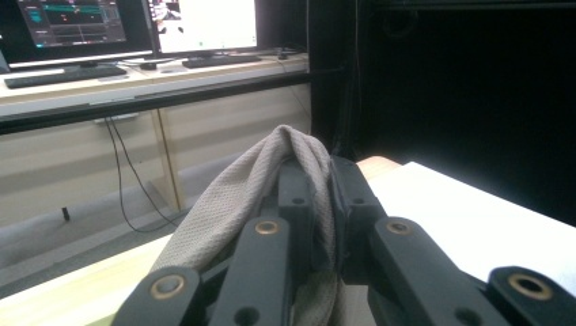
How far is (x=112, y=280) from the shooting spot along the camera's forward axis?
1.380 ft

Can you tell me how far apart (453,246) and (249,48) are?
170.7cm

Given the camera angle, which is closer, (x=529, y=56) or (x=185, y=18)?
(x=529, y=56)

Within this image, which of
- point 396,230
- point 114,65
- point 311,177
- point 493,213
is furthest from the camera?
point 114,65

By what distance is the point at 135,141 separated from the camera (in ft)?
4.39

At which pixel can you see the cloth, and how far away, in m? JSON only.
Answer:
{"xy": [238, 193], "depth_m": 0.105}

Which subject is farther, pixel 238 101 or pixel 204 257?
pixel 238 101

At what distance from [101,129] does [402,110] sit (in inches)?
52.24

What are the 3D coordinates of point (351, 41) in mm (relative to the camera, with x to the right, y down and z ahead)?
(302, -586, 1415)

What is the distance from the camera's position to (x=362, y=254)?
0.08m

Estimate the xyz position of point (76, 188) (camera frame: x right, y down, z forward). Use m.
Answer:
(-0.894, 0.105, 1.235)

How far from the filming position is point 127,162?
132.7 cm

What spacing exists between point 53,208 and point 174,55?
94.4 cm

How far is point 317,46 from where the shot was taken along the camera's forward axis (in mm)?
1426

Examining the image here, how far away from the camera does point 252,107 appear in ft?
5.56

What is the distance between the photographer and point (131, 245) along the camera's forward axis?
137.6 centimetres

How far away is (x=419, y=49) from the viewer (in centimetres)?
123.8
